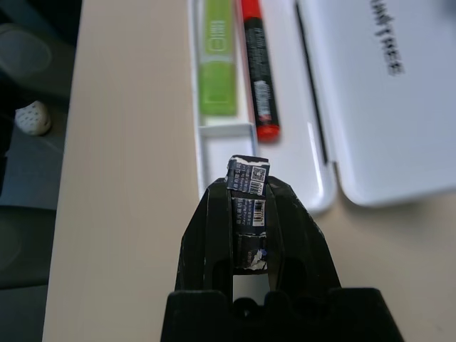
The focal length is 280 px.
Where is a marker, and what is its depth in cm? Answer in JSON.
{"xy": [265, 110], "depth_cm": 18.8}
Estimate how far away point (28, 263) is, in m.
0.312
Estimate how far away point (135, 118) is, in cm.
20.3
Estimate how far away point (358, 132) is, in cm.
17.2
